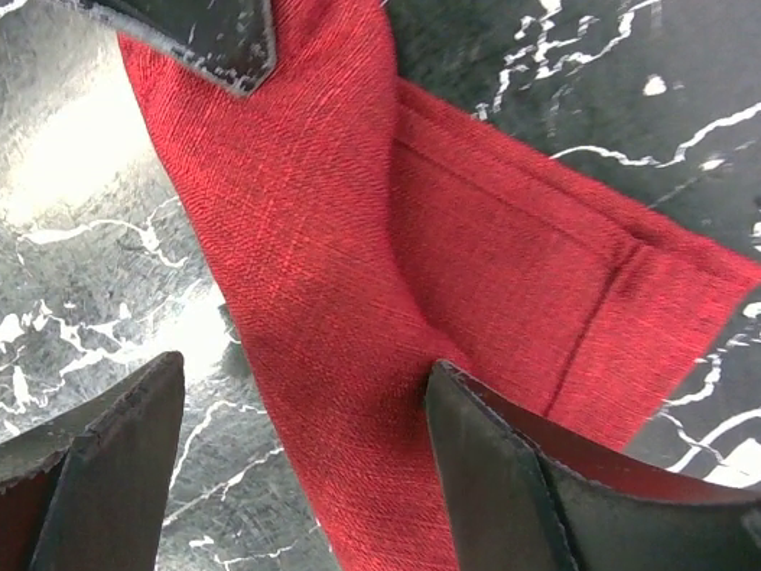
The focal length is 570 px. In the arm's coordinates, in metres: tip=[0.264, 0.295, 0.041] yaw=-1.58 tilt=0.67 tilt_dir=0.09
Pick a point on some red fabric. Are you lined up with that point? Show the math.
Red fabric: pixel (383, 237)
Spot straight below the gripper: (298, 369)
Error right in the image ≈ 0.023 m
Error up in the image ≈ 0.034 m
Image right, in the arm's axes = (cos(yaw), sin(yaw)) = (cos(-1.58), sin(-1.58)) = (-0.009, -1.000)
Image up, in the arm's axes = (-sin(yaw), cos(yaw)) = (1.000, -0.009)
Move = error right · image right + error up · image up = 0.023 · (-0.009, -1.000) + 0.034 · (1.000, -0.009) = (0.034, -0.023) m
New position = tip + move = (0.264, 0.295) + (0.034, -0.023) = (0.298, 0.272) m
Distance to move = √(0.034² + (-0.023)²) = 0.041 m
Lined up (within 0.02 m)? 0.041 ≥ 0.02, so no
